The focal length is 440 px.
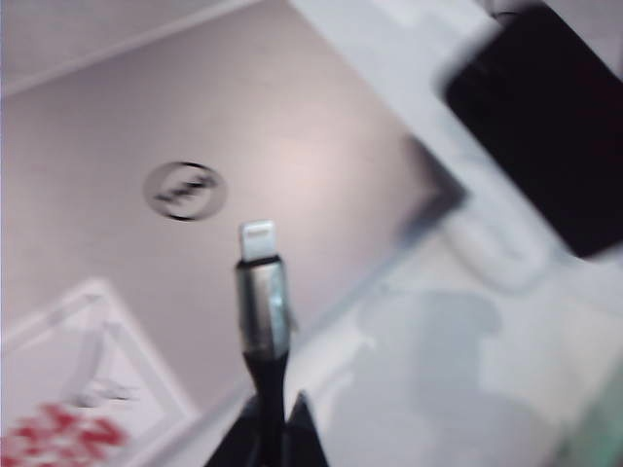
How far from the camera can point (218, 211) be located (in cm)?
26.5

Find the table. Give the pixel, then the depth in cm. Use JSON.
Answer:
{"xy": [467, 390], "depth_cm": 27.5}

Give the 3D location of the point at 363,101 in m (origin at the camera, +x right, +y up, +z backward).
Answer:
(0.033, 0.100, -0.331)

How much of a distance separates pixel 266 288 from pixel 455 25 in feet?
1.38

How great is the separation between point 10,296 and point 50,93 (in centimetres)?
12.7

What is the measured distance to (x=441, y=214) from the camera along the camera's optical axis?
12.01 inches

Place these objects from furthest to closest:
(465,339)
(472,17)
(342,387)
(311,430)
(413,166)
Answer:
(472,17), (413,166), (465,339), (342,387), (311,430)

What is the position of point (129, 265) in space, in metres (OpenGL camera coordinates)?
(-0.103, -0.016, -0.240)

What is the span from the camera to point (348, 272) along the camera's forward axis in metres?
0.27

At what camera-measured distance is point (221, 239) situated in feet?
0.85

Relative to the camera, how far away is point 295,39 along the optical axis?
0.34 metres

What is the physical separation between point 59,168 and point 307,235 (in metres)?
0.15

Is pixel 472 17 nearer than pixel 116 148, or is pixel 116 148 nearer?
pixel 116 148

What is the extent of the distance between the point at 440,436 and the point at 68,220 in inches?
9.54

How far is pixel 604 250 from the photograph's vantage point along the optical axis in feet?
0.89

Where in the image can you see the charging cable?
(263, 310)

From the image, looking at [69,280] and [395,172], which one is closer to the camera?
[69,280]

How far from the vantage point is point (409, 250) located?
288 mm

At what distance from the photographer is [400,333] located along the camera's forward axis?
280 mm
